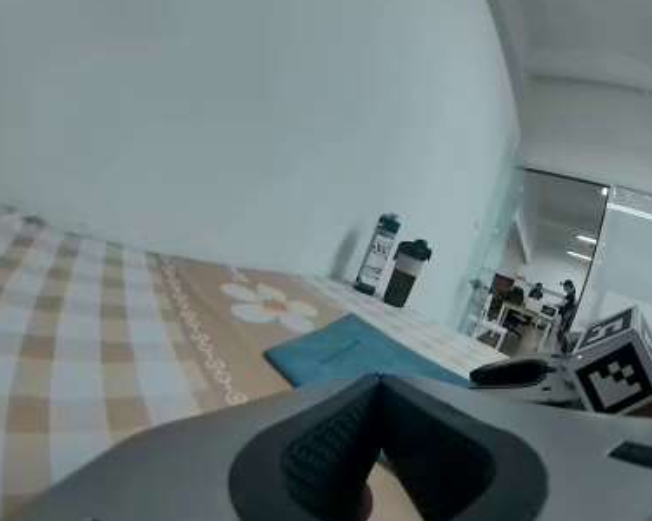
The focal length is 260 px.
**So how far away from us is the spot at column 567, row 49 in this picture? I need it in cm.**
~138.2 cm

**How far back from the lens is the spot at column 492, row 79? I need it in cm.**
~117.0 cm

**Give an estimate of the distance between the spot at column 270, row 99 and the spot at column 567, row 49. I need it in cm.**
~309.0 cm

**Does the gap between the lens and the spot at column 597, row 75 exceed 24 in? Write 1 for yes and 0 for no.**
1

